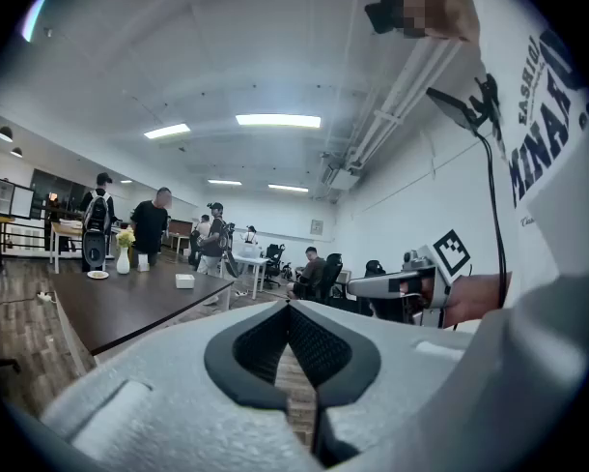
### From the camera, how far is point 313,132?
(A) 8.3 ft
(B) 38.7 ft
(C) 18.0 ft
A

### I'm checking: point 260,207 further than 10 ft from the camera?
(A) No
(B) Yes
B

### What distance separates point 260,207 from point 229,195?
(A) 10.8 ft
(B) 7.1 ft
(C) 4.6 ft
C

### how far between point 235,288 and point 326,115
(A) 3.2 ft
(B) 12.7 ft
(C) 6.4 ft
B

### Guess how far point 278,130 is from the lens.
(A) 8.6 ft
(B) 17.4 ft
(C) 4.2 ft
A

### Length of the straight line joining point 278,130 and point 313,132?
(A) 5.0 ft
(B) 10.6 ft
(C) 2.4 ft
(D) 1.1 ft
C

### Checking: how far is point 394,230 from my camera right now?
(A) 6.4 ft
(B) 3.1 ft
A

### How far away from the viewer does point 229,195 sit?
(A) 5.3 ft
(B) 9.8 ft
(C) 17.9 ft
C

